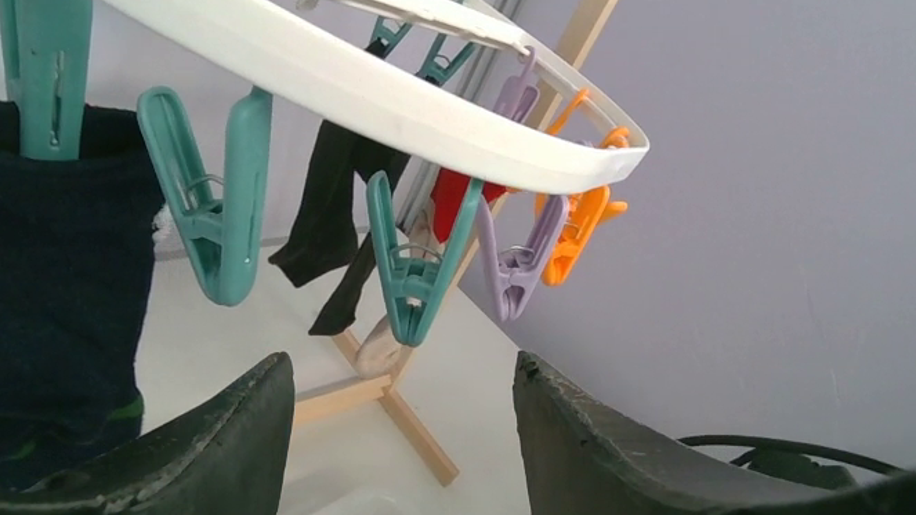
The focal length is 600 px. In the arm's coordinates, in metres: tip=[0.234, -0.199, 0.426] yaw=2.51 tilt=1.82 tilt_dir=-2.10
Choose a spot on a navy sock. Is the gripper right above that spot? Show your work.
Navy sock: pixel (2, 278)
Where the gripper would land: below the picture
Error right in the picture ≈ -0.122 m
Error up in the picture ≈ 0.053 m
Picture right, in the arm's axes = (cos(yaw), sin(yaw)) = (cos(2.51), sin(2.51)) = (-0.807, 0.590)
Picture up, in the arm's axes = (-sin(yaw), cos(yaw)) = (-0.590, -0.807)
Move = error right × picture right + error up × picture up = -0.122 × (-0.807, 0.590) + 0.053 × (-0.590, -0.807) = (0.067, -0.115) m
Target = tip + move = (0.234, -0.199) + (0.067, -0.115) = (0.301, -0.314) m
Distance to move = √(0.067² + (-0.115)²) = 0.133 m
Lined up (within 0.02 m)? 0.133 ≥ 0.02, so no
